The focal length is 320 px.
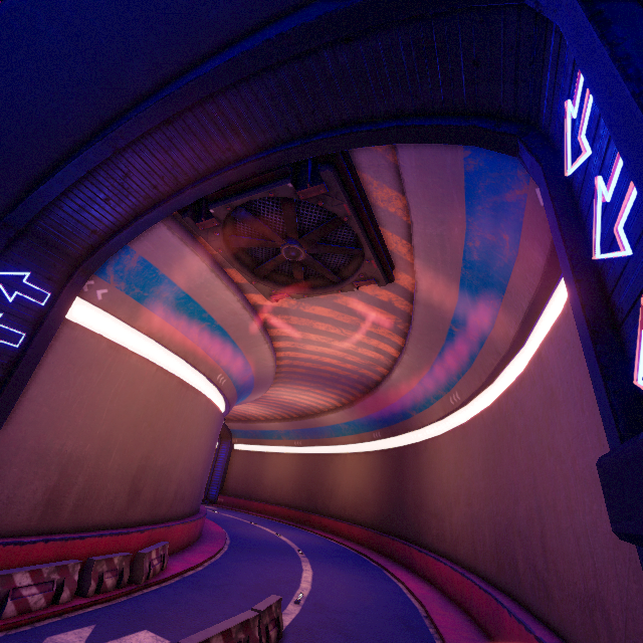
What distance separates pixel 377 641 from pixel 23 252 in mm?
15503

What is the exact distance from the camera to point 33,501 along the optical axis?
9742 mm

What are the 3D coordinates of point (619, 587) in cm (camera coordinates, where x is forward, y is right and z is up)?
(510, 473, -422)

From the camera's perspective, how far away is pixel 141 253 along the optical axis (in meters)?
11.7

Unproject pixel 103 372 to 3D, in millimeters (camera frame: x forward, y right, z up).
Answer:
(11969, -8098, -1889)

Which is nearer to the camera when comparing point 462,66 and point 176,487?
point 462,66

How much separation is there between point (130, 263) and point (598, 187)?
13.0 meters

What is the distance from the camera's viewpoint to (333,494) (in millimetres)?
34594

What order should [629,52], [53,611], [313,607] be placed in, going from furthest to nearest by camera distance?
[313,607], [53,611], [629,52]

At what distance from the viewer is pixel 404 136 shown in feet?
22.1

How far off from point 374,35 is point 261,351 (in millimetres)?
16489

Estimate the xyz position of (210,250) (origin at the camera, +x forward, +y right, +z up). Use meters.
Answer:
(12.91, -4.46, 2.84)

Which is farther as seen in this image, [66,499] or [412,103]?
[66,499]

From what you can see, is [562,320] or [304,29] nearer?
[304,29]

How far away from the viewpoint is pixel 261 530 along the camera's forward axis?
92.2 feet

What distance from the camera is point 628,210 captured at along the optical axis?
280 centimetres

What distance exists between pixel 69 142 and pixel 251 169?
4965 mm

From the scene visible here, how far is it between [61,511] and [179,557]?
6944mm

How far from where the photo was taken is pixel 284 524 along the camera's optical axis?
34906 mm

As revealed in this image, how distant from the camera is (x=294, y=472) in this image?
41.5 meters

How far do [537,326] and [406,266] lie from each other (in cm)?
484

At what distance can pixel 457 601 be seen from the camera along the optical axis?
45.4ft

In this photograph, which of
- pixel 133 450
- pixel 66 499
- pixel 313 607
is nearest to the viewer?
pixel 66 499
